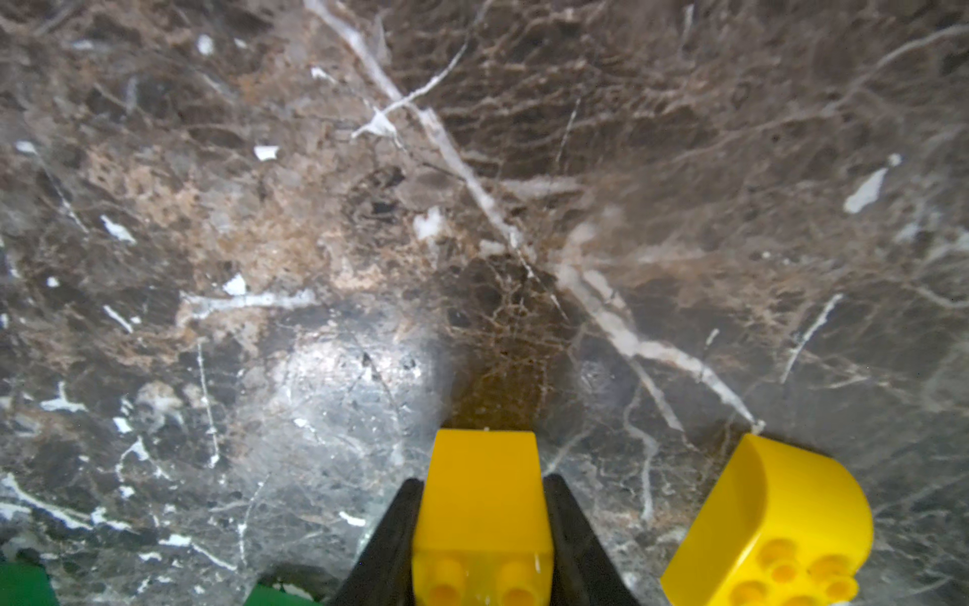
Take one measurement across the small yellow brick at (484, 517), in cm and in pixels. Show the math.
Real span ≈ 3.1 cm
Opposite edges: (415, 517), (548, 517)
Span in pixels = 548 − 415 = 133 px
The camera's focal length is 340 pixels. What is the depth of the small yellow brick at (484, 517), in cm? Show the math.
Depth = focal length × real span ÷ span in pixels = 340 × 3.1 ÷ 133 = 7.9 cm
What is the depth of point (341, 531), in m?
0.127
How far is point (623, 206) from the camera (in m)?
0.090
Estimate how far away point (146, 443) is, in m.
0.120
